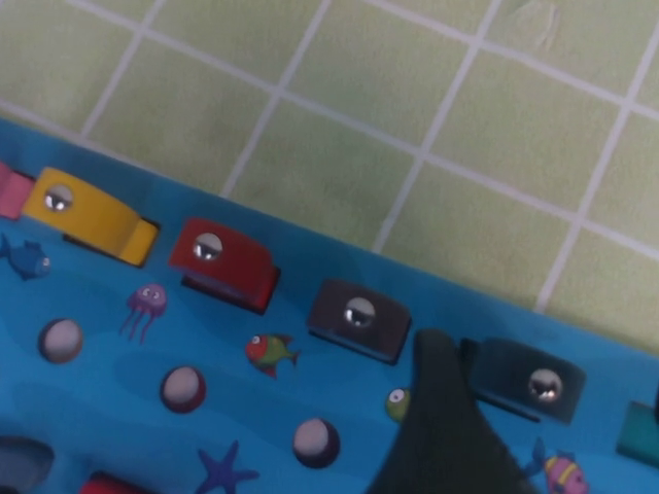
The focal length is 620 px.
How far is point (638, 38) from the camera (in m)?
0.196
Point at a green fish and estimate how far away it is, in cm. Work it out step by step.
Position in the image: (266, 349)
Edge pixels: (253, 364), (291, 339)
Size in the image = sqrt((291 - 253)^2 + (364 - 339)^2) = 45 px
Physical size ≈ 1.3 cm
Depth = focal length * physical size / size in the image = 620 * 1.3 / 45 = 17.9 cm
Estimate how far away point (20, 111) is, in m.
0.203
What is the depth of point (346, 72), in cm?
20.1
